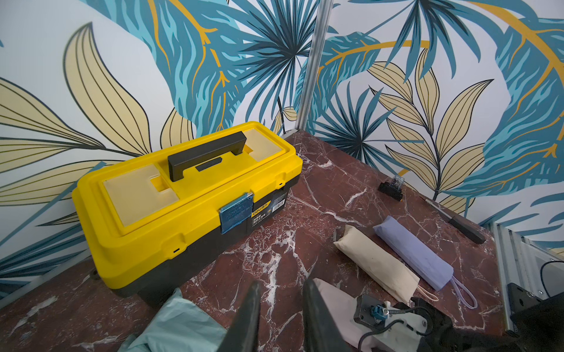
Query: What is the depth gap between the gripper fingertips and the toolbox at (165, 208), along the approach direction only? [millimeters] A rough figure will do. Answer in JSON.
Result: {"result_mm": 157}
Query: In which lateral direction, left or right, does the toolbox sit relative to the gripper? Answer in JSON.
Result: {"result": "left"}
